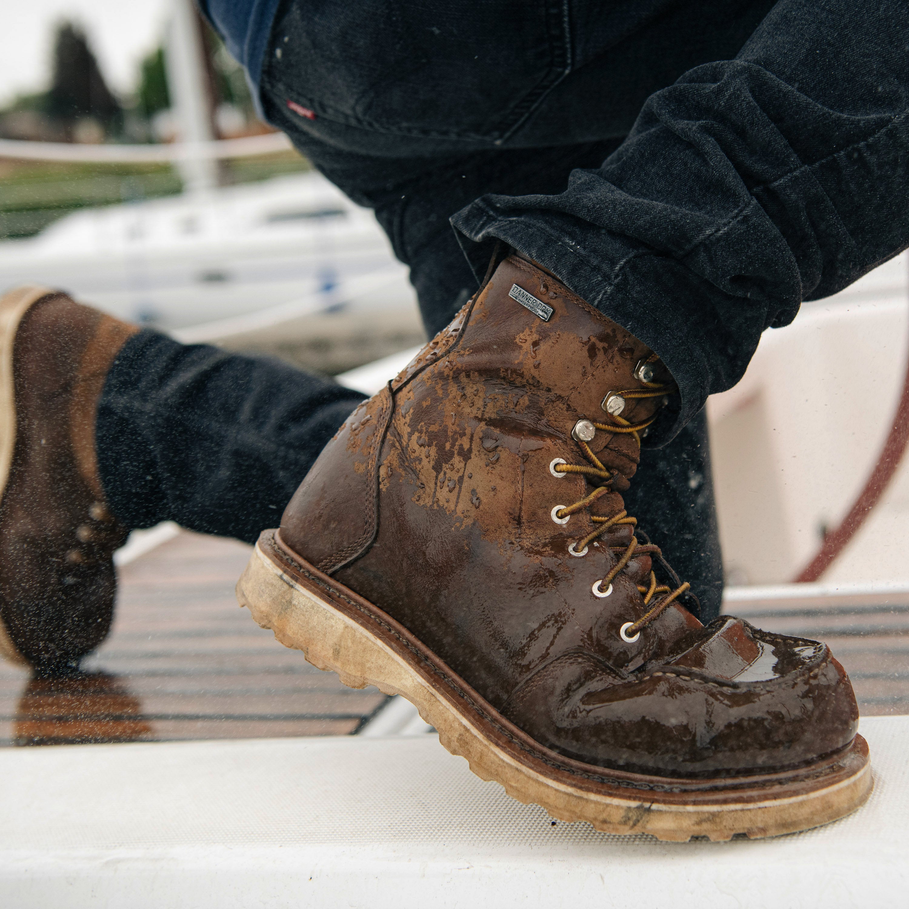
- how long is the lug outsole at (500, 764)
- approximately 29 cm
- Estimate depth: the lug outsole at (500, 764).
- approximately 56 cm
